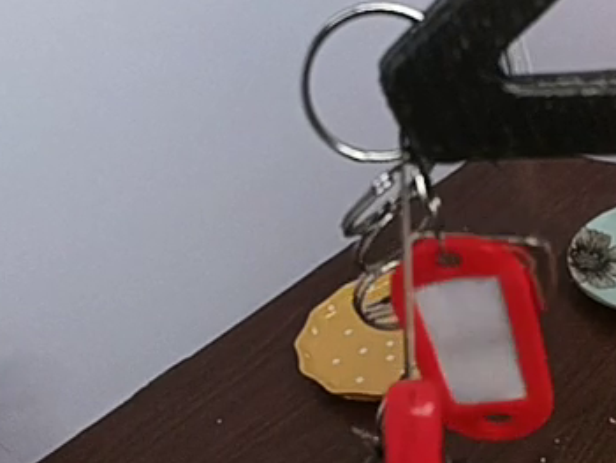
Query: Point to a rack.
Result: Not visible
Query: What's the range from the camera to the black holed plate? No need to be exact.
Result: Not in this picture
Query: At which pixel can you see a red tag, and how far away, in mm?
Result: (476, 338), 89 mm
